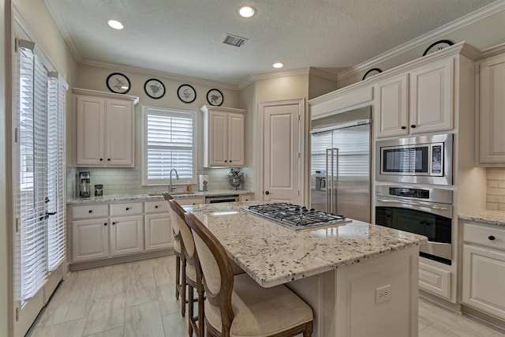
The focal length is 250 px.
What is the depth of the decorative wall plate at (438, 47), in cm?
286.7
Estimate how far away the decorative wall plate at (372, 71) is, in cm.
364.5
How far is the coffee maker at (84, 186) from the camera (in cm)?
348.0
